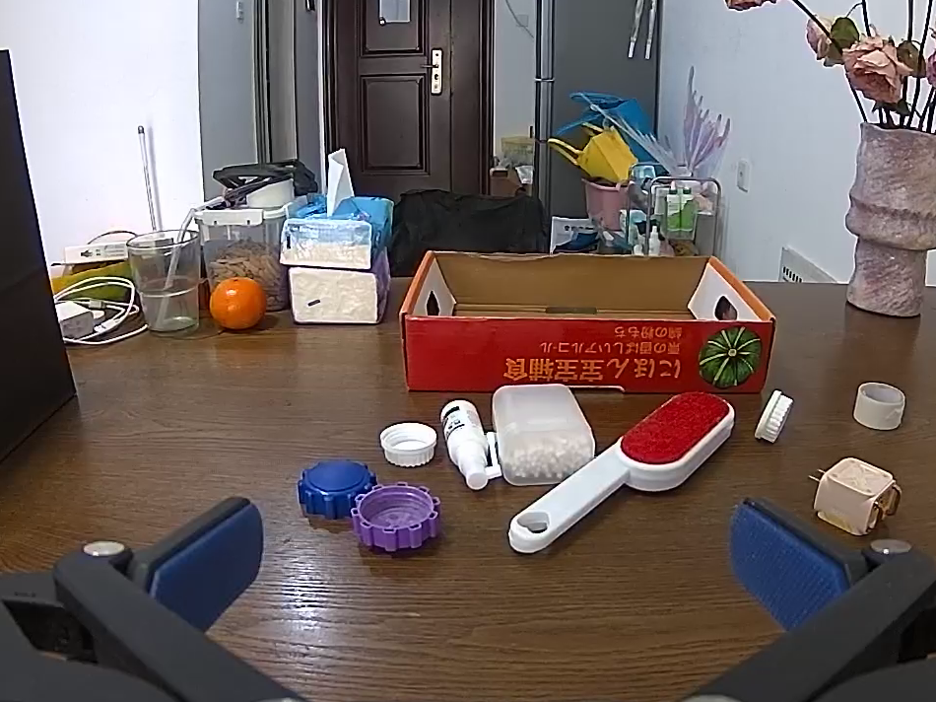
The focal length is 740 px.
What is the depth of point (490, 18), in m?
4.758
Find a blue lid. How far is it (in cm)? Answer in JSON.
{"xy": [330, 485], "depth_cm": 47.0}
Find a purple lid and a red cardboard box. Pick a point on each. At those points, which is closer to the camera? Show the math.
Purple lid: at (395, 517), depth ≈ 45.6 cm
Red cardboard box: at (658, 325), depth ≈ 62.0 cm
Comparison: 45.6 < 62.0
Closer to the camera: purple lid
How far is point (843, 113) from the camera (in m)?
1.495
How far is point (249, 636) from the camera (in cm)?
35.4
